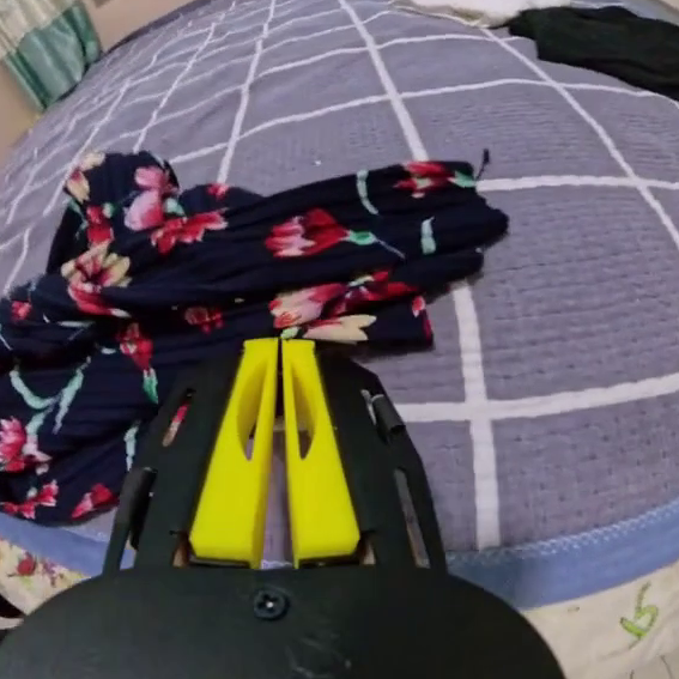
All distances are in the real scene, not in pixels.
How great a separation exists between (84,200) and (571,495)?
0.439 m

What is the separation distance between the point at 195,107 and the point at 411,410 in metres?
0.593

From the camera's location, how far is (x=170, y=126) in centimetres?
45.5

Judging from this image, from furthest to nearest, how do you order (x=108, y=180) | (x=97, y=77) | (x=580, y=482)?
(x=97, y=77), (x=108, y=180), (x=580, y=482)

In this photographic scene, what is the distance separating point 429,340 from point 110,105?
3.272ft

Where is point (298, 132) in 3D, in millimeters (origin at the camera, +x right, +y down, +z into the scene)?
(-41, -240, 346)

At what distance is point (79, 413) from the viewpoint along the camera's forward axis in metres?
0.200

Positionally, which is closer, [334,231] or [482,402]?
[482,402]

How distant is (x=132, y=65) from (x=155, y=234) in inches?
51.52

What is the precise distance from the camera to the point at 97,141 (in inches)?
20.66

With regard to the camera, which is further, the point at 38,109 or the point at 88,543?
the point at 38,109

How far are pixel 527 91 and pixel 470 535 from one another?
44.6 cm

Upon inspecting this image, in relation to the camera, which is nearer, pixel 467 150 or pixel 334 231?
pixel 334 231

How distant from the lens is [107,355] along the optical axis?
8.44 inches

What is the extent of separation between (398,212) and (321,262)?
7.0 centimetres

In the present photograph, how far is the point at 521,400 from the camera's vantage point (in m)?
0.184

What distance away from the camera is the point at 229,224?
0.748 ft

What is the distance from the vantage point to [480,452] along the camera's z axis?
0.584 feet

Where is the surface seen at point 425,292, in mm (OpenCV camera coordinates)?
(59, -31, 224)

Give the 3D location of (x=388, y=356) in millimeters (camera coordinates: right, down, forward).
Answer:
(31, 10, 213)

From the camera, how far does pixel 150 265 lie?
0.224 meters

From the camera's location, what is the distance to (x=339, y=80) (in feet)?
1.263

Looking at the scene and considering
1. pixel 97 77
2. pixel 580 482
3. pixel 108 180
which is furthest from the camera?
pixel 97 77
